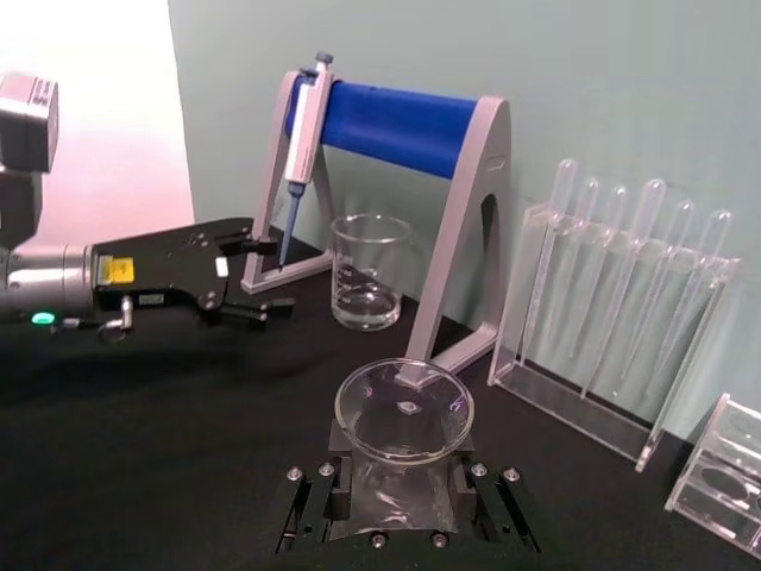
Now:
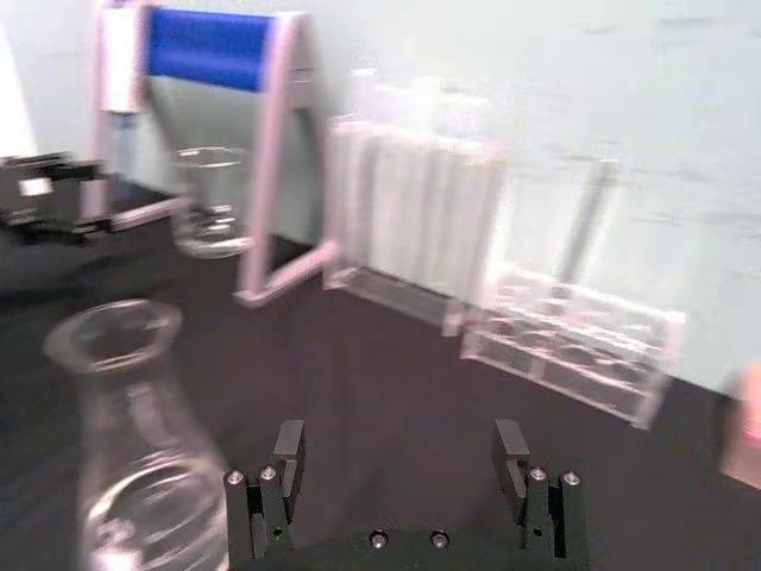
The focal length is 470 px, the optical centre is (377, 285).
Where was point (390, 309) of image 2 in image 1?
[562, 423]
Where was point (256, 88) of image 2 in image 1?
[443, 173]
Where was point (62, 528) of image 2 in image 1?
out of view
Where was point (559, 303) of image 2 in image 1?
out of view
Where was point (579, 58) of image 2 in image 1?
out of view
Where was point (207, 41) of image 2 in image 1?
[394, 119]
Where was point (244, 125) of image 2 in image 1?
[406, 193]
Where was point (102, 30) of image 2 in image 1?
[287, 101]
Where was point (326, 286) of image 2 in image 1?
[491, 381]
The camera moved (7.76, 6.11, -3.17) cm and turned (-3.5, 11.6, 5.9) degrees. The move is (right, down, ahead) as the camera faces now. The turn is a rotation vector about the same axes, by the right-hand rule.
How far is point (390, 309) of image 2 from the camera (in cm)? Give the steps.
Same point in image 1: (562, 423)
Lens distortion: small
Without the rotation = (562, 423) rotated by (3.5, -11.6, -5.9) degrees = (468, 372)
Shift in x = 468 - 390 = 78 px
Pixels from centre = 468 - 377 = 91 px
Depth = (focal length × move right - pixels from centre × move ahead) / shift = (470 × 7.76 - 91 × (-3.17)) / 78 = (3647.2 - (-288.47)) / 78 = 3935.67 / 78 = 50.5 cm
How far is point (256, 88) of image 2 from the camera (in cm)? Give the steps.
Same point in image 1: (443, 173)
Lens distortion: small
Without the rotation = (443, 173) rotated by (3.5, -11.6, -5.9) degrees = (334, 141)
Shift in x = 334 - 256 = 78 px
Pixels from centre = 334 - 377 = -43 px
Depth = (focal length × move right - pixels from centre × move ahead) / shift = (470 × 7.76 - (-43) × (-3.17)) / 78 = (3647.2 - 136.31) / 78 = 3510.89 / 78 = 45.0 cm
